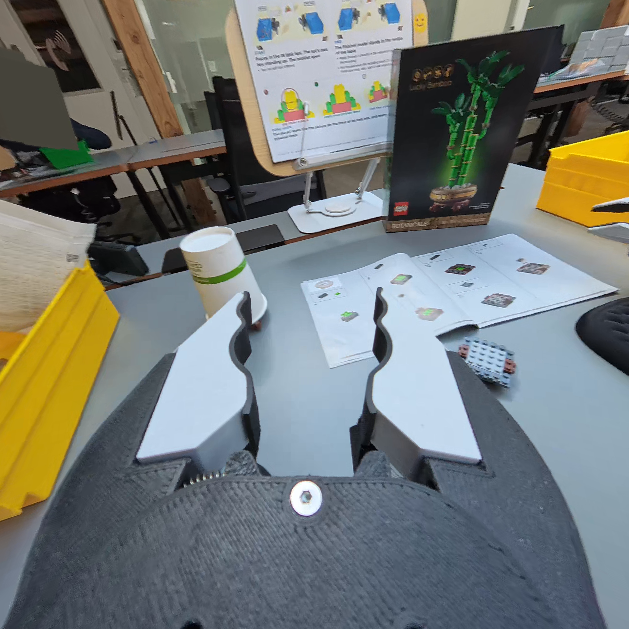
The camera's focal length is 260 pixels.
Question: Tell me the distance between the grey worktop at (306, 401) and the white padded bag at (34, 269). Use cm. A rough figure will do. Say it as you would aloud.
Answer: Thirty-seven centimetres

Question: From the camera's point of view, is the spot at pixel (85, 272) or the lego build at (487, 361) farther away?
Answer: The spot at pixel (85, 272)

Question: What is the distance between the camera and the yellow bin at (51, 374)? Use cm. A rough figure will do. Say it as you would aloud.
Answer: Twenty-seven centimetres

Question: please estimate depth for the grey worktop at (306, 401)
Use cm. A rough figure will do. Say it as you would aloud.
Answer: Twenty-eight centimetres

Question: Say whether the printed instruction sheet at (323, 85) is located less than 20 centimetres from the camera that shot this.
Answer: Nope

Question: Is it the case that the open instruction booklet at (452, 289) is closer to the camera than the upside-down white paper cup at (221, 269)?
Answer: Nope

